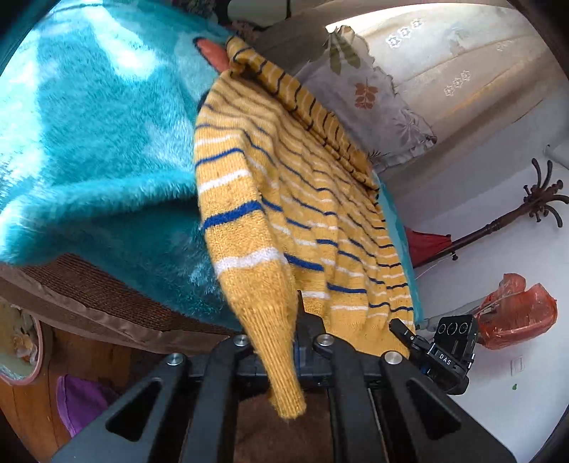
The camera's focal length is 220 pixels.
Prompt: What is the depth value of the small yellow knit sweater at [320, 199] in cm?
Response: 24.1 centimetres.

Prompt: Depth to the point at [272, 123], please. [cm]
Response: 21.7 centimetres.

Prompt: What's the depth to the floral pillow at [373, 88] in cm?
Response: 42.8 centimetres.

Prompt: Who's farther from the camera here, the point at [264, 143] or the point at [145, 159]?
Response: The point at [264, 143].

